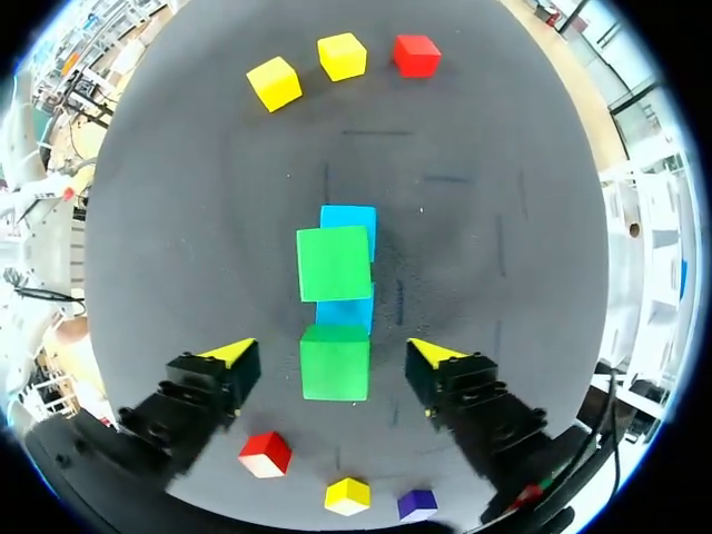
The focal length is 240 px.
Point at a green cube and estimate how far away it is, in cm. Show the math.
Location: (332, 255)
Edges: (298, 266), (370, 261)
Span in pixels = √((370 - 298)² + (266 - 261)²) = 72 px
Real span ≈ 2.9 cm
Distance = focal length × real span / span in pixels = 240 × 2.9 / 72 = 9.7 cm
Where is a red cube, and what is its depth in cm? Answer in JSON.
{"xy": [416, 66], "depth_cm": 13.8}
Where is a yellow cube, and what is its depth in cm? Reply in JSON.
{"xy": [273, 80], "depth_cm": 12.8}
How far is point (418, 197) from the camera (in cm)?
15.0
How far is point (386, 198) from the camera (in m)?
0.15
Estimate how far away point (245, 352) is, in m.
0.09
